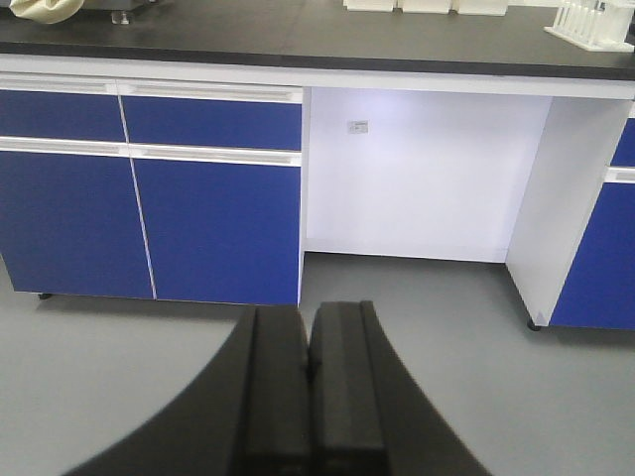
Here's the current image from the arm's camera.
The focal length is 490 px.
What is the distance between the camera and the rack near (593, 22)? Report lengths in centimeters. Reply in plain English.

The rack near (593, 22) sits 106.3 centimeters from the camera.

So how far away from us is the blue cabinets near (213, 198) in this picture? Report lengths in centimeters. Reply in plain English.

The blue cabinets near (213, 198) is at a depth of 114.5 centimeters.

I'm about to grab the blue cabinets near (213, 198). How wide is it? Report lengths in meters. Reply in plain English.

The span of the blue cabinets near (213, 198) from edge to edge is 0.370 meters.

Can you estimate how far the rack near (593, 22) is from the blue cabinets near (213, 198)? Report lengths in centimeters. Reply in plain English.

The 3D distance between the blue cabinets near (213, 198) and the rack near (593, 22) comes to 91.6 centimeters.

